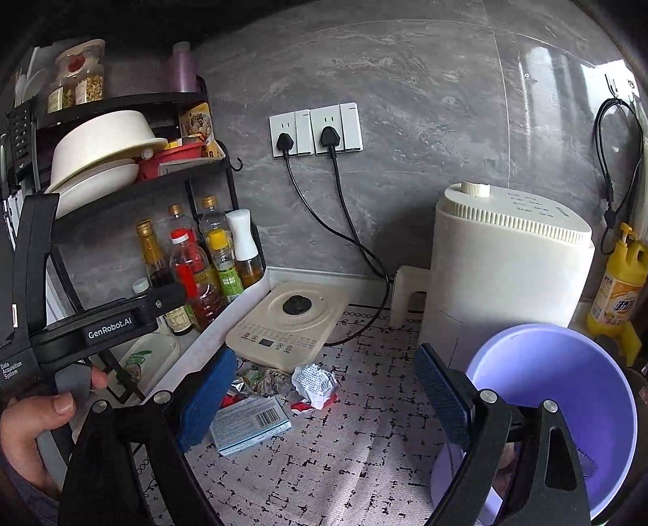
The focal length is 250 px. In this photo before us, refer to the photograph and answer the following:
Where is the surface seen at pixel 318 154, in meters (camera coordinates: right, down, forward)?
(-0.010, -0.223, 0.411)

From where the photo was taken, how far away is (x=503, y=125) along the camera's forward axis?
267 millimetres

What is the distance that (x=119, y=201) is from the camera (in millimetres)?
259

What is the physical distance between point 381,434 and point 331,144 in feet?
1.454

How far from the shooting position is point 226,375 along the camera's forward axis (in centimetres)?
10.0

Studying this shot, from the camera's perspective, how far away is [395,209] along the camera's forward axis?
42.0 cm

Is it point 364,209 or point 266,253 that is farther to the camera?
point 266,253

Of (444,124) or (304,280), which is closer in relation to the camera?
(444,124)

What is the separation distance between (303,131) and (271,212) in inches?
7.50

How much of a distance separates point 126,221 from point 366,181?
51.1 cm

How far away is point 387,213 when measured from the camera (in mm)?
429

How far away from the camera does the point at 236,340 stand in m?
0.407

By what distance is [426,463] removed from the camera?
0.214 metres

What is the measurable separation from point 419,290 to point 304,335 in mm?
200

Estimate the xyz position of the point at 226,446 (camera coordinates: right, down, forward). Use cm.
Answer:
(-12.0, 20.9, 23.8)

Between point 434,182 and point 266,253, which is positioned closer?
point 434,182

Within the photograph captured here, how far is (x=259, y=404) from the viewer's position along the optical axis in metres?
0.297

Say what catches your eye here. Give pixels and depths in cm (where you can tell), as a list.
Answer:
- white appliance (506, 275): 18.1 cm
- crumpled white paper (316, 382): 29.0 cm
- purple bin (567, 389)
